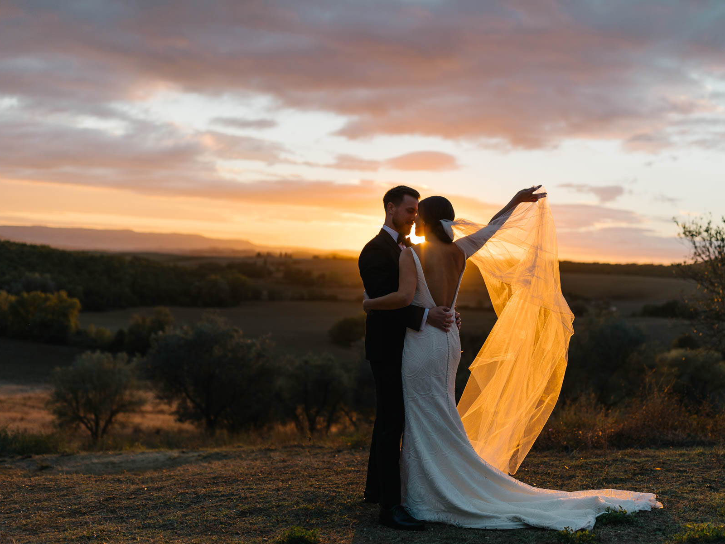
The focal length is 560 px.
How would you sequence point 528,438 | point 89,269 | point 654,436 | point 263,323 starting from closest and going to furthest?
point 528,438 < point 654,436 < point 263,323 < point 89,269

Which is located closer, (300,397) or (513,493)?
(513,493)

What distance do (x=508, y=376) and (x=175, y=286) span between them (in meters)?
78.1

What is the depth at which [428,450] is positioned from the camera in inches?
185

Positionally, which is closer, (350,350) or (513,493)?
(513,493)

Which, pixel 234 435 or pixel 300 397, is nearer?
pixel 234 435

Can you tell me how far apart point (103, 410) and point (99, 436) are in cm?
248

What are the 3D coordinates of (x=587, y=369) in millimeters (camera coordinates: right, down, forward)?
(12426, 5383, 30394)

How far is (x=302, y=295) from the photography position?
263 ft

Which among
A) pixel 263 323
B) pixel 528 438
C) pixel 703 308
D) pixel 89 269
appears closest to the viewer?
pixel 528 438

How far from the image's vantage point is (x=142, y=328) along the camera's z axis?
5390 cm

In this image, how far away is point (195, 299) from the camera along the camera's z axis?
7636 cm

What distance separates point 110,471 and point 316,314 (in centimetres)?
6114

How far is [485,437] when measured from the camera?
5240mm

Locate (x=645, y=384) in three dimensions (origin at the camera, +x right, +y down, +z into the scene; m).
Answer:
(4.55, 1.80, 8.82)

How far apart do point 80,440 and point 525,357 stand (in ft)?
42.2

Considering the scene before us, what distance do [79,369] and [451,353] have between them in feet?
92.8

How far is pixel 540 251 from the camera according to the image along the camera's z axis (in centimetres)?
524

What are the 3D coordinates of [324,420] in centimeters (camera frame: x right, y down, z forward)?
(-211, 818, 3094)

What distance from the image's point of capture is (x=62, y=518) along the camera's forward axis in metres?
5.20

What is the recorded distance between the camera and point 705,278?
11.9 m

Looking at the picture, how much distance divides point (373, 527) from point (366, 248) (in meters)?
2.30

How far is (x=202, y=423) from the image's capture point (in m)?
28.0
